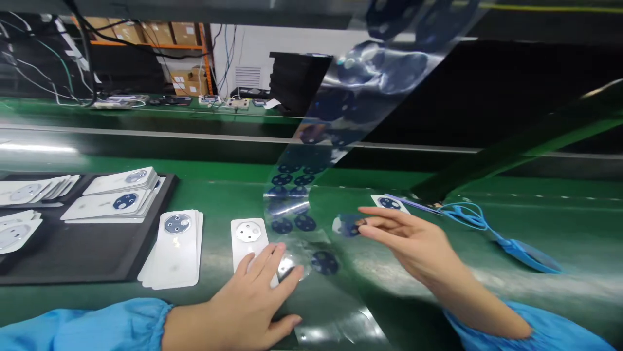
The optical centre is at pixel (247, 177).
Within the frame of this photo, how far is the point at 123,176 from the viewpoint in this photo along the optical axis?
1.291ft

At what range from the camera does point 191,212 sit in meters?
0.35

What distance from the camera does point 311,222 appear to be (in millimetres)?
365

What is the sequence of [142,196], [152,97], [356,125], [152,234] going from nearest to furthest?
[356,125] → [152,234] → [142,196] → [152,97]

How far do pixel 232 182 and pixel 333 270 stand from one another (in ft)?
1.10

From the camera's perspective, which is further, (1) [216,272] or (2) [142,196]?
(2) [142,196]

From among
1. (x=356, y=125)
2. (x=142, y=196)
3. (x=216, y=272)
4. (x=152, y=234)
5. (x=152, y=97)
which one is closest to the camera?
(x=356, y=125)

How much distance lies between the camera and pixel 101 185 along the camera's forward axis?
0.39 m

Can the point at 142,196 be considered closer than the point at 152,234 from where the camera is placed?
No

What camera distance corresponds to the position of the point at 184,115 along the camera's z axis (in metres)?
0.82

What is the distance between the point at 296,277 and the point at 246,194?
242 mm

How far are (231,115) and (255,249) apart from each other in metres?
0.88

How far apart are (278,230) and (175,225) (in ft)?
0.74

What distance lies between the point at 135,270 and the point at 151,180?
0.24 m

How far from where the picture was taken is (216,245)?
31.3 centimetres

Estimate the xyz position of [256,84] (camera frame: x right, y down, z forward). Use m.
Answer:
(0.128, -1.714, 2.146)

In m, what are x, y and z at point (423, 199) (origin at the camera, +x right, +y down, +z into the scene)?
(0.497, 0.077, 0.435)

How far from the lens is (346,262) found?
30.3cm

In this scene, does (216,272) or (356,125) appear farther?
(216,272)

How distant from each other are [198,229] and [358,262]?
33.3cm

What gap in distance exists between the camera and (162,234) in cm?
32.0

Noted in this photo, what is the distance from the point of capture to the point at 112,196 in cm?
36.6

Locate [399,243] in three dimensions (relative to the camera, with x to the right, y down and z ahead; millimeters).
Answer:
(199, 112, 202)
